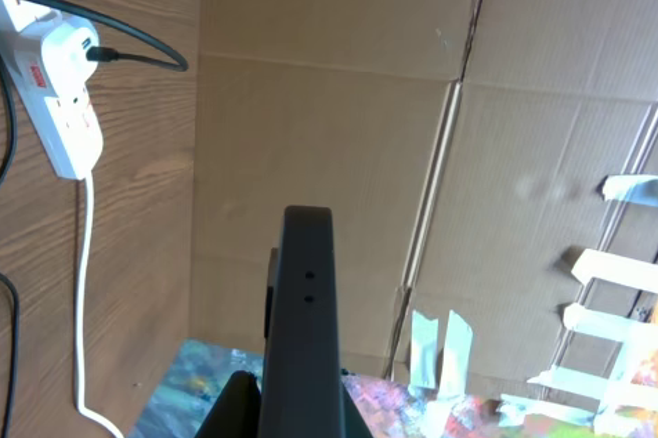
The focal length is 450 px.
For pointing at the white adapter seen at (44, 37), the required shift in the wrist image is up.
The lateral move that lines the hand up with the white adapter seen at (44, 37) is 0.158 m to the left.
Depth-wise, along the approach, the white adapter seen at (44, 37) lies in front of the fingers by 0.280 m.
